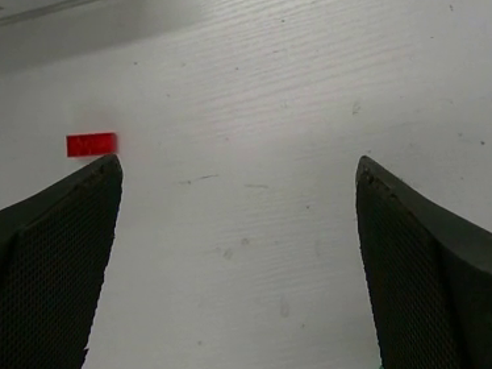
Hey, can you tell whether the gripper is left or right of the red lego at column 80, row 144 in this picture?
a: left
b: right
b
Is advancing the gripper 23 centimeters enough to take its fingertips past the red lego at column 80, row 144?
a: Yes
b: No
a
